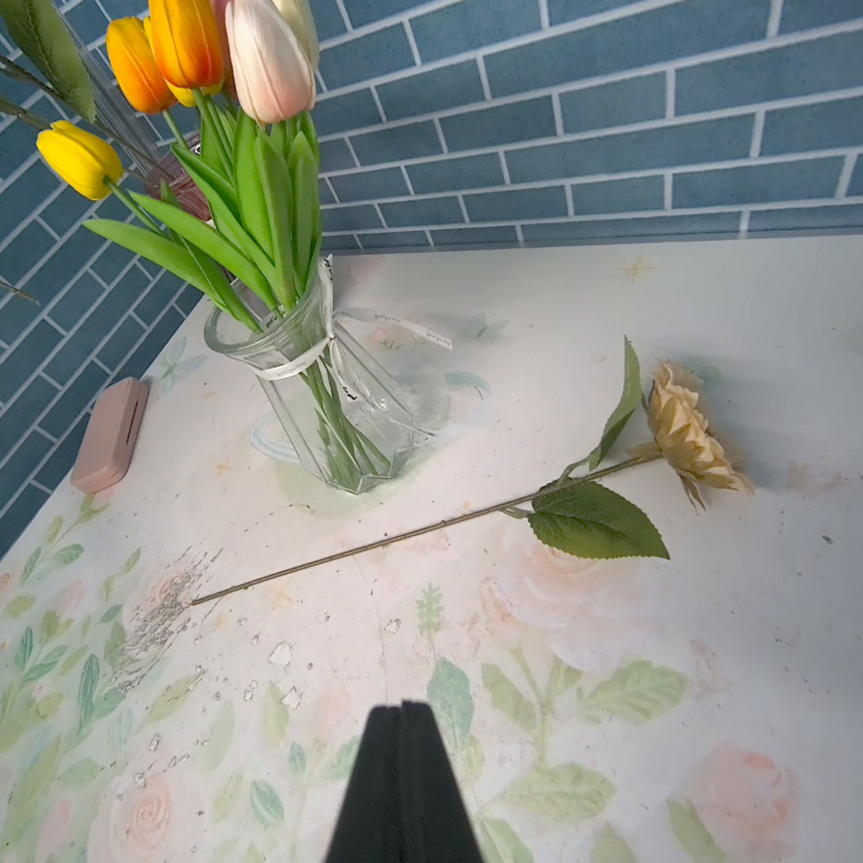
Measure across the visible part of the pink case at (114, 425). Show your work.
Physical size ≈ 15.7 cm
Edges: (91, 493), (131, 378)
Apparent size = √((131 - 91)² + (493 - 378)²) = 122 px
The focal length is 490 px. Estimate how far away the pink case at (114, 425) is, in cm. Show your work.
Depth = focal length × physical size / apparent size = 490 × 15.7 / 122 = 63.1 cm
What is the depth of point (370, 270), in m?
0.645
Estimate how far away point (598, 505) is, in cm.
35.0
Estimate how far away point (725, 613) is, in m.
0.292
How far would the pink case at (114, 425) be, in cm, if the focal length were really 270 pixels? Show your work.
Depth = focal length × physical size / apparent size = 270 × 15.7 / 122 = 34.7 cm
